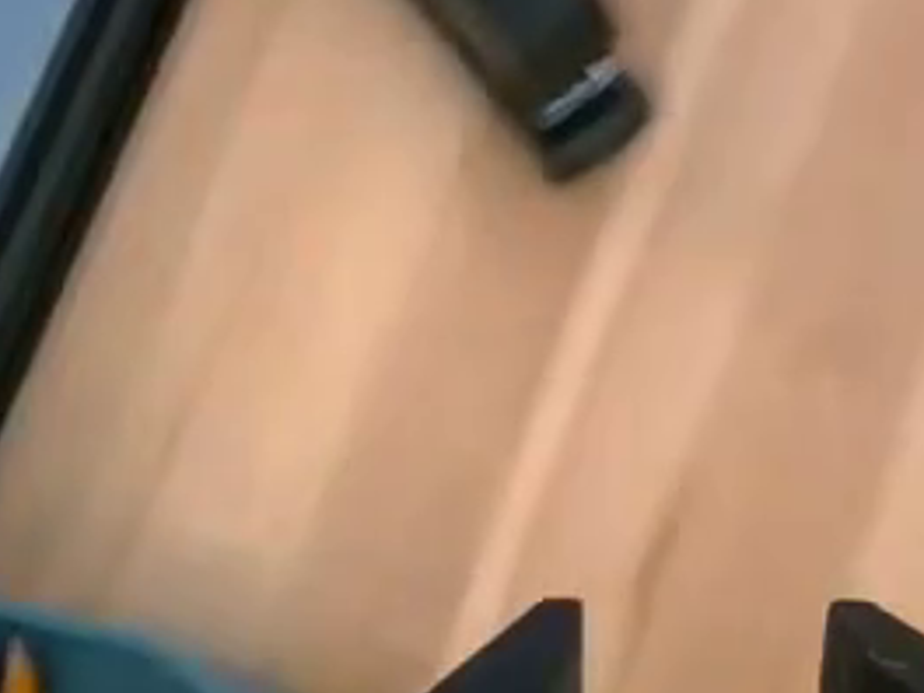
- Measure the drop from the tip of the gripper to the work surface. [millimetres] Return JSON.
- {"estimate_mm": 189}
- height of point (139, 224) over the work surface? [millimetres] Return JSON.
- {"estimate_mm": 0}
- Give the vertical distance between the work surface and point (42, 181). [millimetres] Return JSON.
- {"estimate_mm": 15}
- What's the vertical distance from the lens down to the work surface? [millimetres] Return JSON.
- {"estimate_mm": 300}
